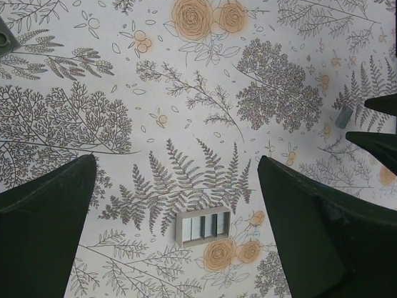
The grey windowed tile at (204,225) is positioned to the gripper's right.
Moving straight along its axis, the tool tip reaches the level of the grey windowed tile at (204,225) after 0.019 meters.
